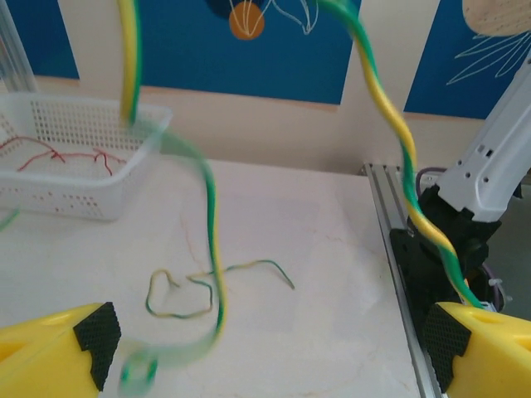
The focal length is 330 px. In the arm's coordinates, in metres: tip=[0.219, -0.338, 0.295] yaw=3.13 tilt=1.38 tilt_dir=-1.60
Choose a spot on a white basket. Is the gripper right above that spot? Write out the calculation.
White basket: at (78, 186)
Spot straight below the gripper: below the image
Error right in the image ≈ -0.246 m
Error up in the image ≈ 0.301 m
Image right, in the arm's axes = (cos(yaw), sin(yaw)) = (cos(3.13), sin(3.13)) = (-1.000, 0.012)
Image up, in the arm's axes = (-sin(yaw), cos(yaw)) = (-0.012, -1.000)
Move = error right * image right + error up * image up = -0.246 * (-1.000, 0.012) + 0.301 * (-0.012, -1.000) = (0.242, -0.304) m
Target = tip + move = (0.219, -0.338) + (0.242, -0.304) = (0.461, -0.642) m
Length of the move = sqrt(0.242^2 + (-0.304)^2) = 0.389 m
Lined up (within 0.02 m)? 0.389 >= 0.02, so no
